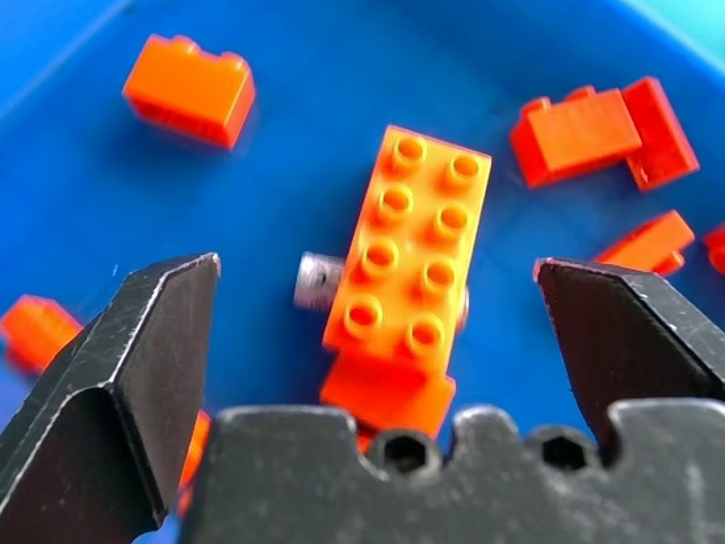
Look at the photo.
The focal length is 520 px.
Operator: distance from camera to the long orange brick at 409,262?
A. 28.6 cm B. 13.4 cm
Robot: B
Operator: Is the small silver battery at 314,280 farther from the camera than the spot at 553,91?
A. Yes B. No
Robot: B
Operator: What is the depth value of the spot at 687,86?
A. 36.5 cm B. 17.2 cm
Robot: B
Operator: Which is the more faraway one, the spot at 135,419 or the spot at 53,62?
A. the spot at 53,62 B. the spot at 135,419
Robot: A
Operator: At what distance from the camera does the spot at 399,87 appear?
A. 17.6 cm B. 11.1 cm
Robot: A
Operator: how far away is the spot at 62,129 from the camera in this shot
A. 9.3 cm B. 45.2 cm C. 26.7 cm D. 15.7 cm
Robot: D
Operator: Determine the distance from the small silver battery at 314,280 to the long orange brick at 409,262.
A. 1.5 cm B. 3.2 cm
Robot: B
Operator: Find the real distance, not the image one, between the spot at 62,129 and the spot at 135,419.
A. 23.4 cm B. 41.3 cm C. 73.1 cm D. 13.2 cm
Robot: D
